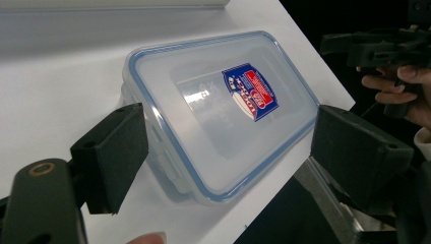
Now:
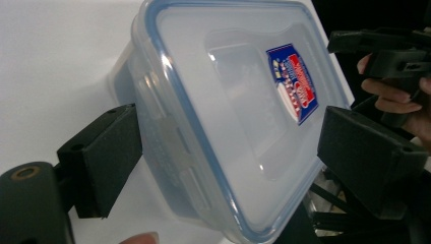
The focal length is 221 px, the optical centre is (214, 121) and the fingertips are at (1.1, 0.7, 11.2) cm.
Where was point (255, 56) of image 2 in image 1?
[212, 76]
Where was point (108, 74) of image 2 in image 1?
[116, 105]
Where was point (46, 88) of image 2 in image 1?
[76, 119]
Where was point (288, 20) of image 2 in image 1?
[246, 46]
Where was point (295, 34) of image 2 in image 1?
[253, 55]
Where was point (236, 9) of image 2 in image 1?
[196, 48]
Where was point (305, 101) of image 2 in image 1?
[262, 103]
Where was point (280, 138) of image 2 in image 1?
[236, 131]
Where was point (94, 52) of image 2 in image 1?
[106, 92]
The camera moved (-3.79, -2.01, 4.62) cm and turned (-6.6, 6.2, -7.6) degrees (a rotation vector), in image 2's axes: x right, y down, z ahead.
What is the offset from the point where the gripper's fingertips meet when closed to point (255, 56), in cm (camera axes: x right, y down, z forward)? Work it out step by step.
Same point in image 1: (212, 76)
Lens distortion: small
Without the rotation = (212, 76) rotated by (6.6, -6.2, 7.6) degrees = (196, 47)
Disparity in x = 196 - 255 = -59 px
Pixels from centre = 196 - 214 = -18 px
Depth = (focal length × move right - pixels from centre × move ahead) / disparity = (221 × (-3.79) - (-18) × 4.62) / (-59) = (-837.59 - (-83.16)) / (-59) = -754.43 / (-59) = 12.8 cm
Right of the camera = (x - centre x) × depth / focal length = (255 - 214) × 12.8 / 221 = 2.4 cm
Down from the camera = (y - centre y) × depth / focal length = (56 - 121) × 12.8 / 221 = -3.8 cm
From the fingertips = (right, down, depth) - fingertips = (2.4, -3.8, 12.8) - (1.1, 0.7, 11.2) = (1.3, -4.5, 1.6) cm
Between the fingers? no
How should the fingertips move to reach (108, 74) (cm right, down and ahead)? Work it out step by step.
Same point in image 1: (116, 105)
Lens distortion: small
Without the rotation = (116, 105) rotated by (6.6, -6.2, 7.6) degrees = (89, 62)
Disparity in x = 89 - 108 = -19 px
Pixels from centre = 89 - 214 = -125 px
Depth = (focal length × move right - pixels from centre × move ahead) / disparity = (221 × (-3.79) - (-125) × 4.62) / (-19) = (-837.59 - (-577.5)) / (-19) = -260.09 / (-19) = 13.7 cm
Right of the camera = (x - centre x) × depth / focal length = (108 - 214) × 13.7 / 221 = -6.6 cm
Down from the camera = (y - centre y) × depth / focal length = (74 - 121) × 13.7 / 221 = -2.9 cm
From the fingertips = (right, down, depth) - fingertips = (-6.6, -2.9, 13.7) - (1.1, 0.7, 11.2) = (-7.7, -3.6, 2.5) cm
Between the fingers? no
